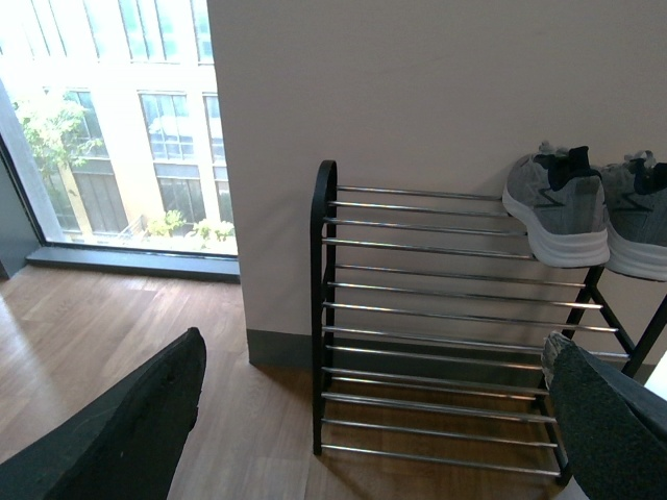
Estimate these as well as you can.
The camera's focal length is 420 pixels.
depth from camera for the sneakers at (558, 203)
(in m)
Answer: 0.461 m
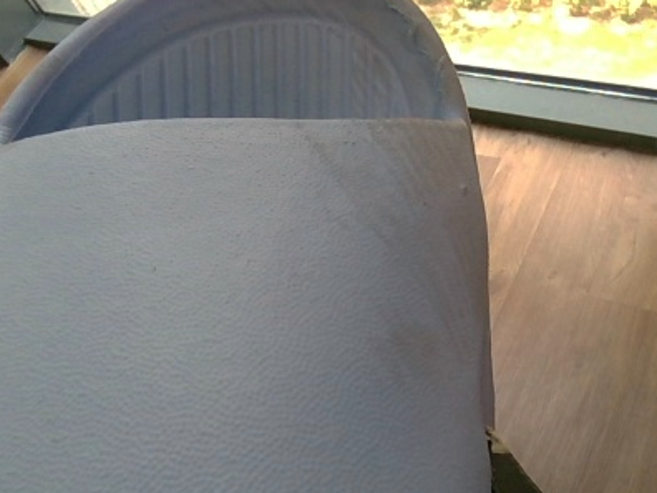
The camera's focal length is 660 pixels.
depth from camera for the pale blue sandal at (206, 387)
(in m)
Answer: 0.064 m
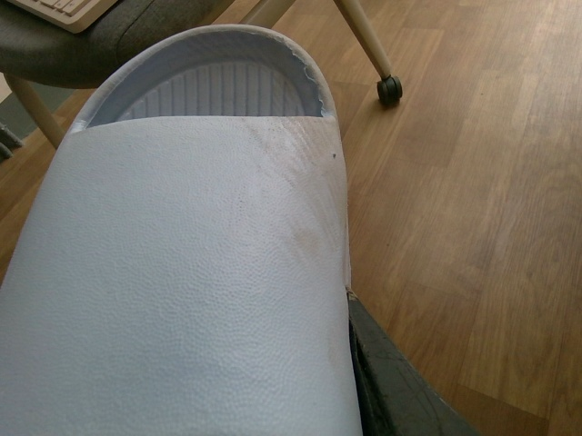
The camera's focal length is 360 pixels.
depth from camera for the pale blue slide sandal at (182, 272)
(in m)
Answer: 0.062 m
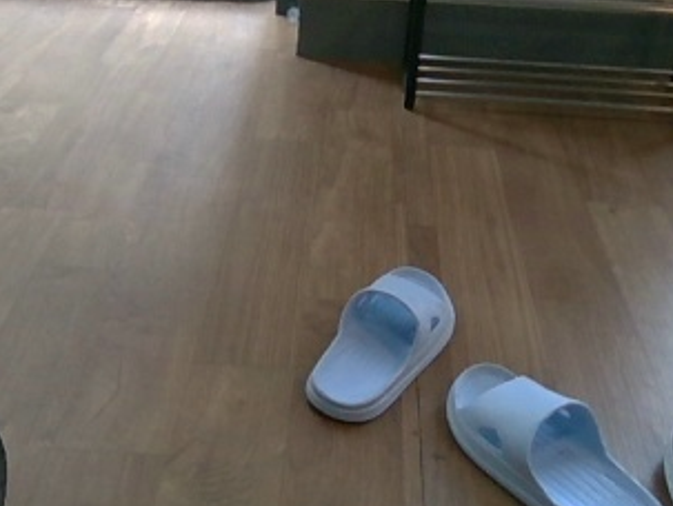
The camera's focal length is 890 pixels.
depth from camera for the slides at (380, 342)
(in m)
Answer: 0.858 m
